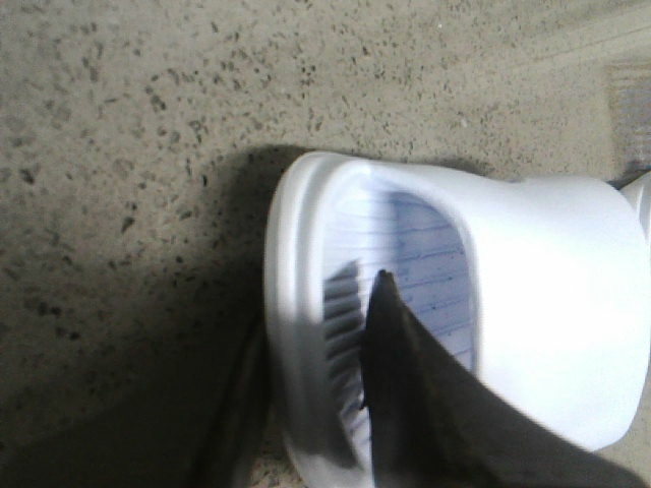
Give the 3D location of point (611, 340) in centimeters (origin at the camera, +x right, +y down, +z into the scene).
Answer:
(9.6, 4.0, 16.9)

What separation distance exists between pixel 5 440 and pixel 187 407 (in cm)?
4.4

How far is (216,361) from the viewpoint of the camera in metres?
0.088

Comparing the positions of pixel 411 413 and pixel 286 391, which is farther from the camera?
pixel 286 391

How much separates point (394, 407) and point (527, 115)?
0.206 m

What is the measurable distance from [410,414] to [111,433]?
0.046 m

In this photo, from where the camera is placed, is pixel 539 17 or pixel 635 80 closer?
pixel 539 17

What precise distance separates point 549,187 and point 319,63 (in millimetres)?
96

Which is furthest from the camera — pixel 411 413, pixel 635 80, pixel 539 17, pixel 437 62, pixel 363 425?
pixel 635 80

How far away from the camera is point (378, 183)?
5.66 inches

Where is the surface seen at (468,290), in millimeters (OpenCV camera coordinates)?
(45, 22, 160)

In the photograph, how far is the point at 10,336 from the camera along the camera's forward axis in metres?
0.091

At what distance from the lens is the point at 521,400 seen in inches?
5.90

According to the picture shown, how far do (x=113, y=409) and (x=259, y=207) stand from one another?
0.068 metres

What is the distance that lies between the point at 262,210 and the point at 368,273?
0.121 feet

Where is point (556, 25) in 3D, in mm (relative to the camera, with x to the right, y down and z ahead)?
(134, -114, 293)

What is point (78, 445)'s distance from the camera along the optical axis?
0.063m

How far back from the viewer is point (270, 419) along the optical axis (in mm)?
132

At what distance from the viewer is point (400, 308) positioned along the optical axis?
10.6 cm

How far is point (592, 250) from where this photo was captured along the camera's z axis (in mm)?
169

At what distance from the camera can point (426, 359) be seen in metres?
0.088

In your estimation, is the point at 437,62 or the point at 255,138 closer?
the point at 255,138

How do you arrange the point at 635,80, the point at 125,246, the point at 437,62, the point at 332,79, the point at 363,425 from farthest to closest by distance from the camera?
1. the point at 635,80
2. the point at 437,62
3. the point at 332,79
4. the point at 363,425
5. the point at 125,246
